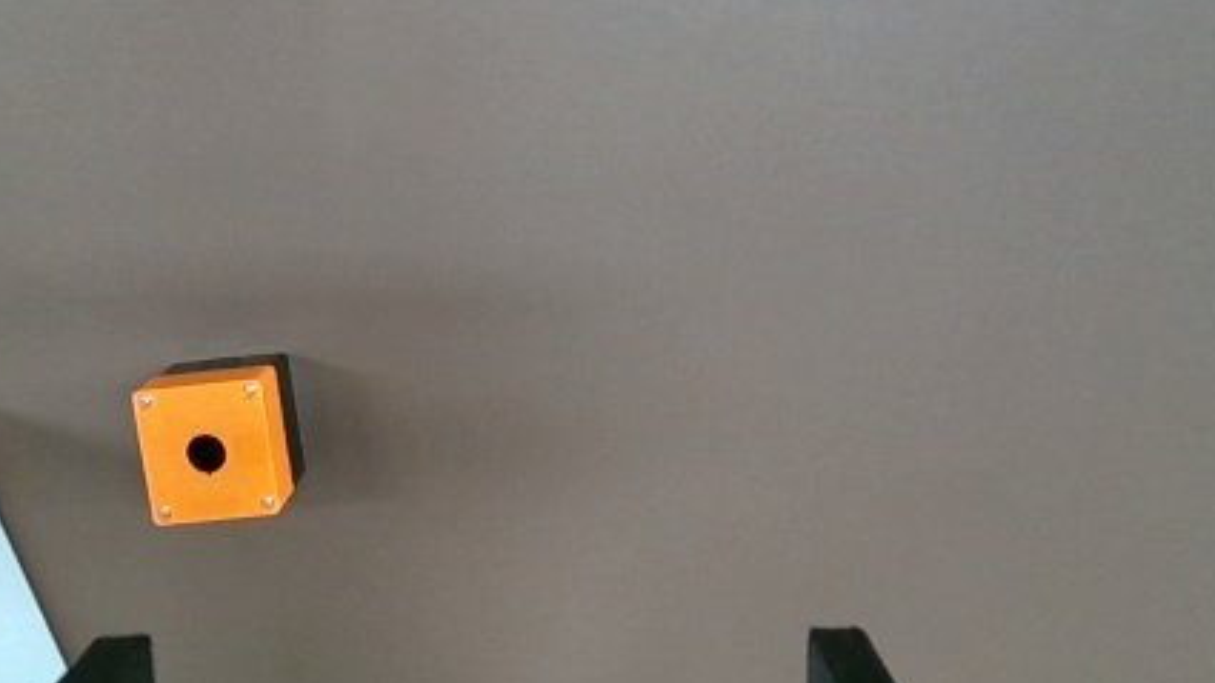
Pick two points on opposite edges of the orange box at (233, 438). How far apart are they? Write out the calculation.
Actual size: about 8.4 cm
Edge pixels: (141, 452), (297, 429)
Size in pixels = sqrt((297 - 141)^2 + (452 - 429)^2) = 158 px
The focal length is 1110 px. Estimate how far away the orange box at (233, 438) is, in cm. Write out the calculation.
Depth = focal length * actual size / size in pixels = 1110 * 8.4 / 158 = 59.0 cm
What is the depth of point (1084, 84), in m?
0.62
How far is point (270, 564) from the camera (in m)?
0.68
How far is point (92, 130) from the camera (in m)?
0.64
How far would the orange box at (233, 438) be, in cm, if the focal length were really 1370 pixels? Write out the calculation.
Depth = focal length * actual size / size in pixels = 1370 * 8.4 / 158 = 72.8 cm
